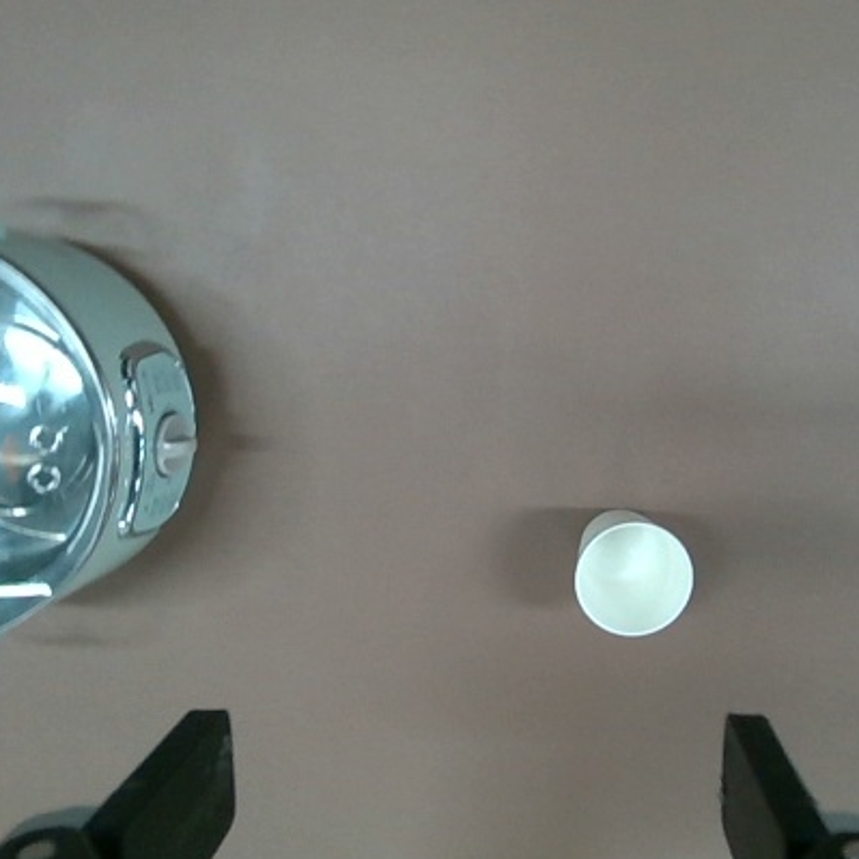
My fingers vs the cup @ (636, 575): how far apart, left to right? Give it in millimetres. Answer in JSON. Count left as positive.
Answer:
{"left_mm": -79}
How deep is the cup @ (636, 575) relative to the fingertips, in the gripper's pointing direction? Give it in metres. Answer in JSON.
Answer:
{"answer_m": 0.382}
